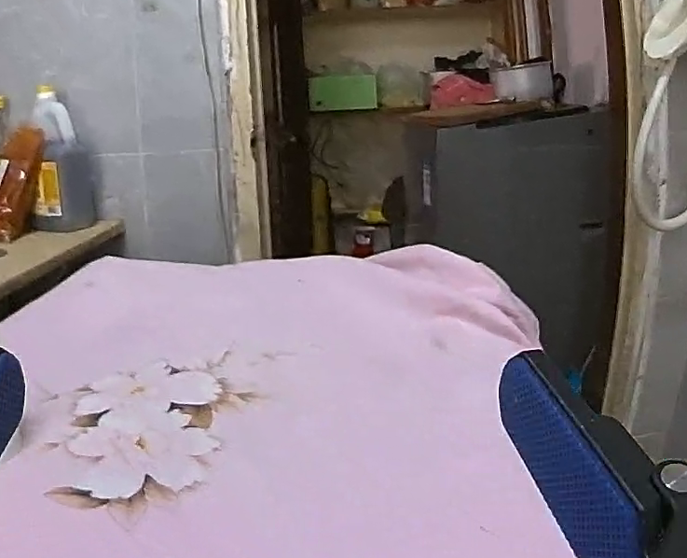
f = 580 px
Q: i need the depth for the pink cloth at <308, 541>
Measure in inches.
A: 10.1
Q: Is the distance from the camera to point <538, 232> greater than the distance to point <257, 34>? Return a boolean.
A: True
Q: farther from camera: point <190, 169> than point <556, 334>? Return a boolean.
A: False
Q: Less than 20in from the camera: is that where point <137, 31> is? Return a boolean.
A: False
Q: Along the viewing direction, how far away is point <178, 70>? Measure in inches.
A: 35.2
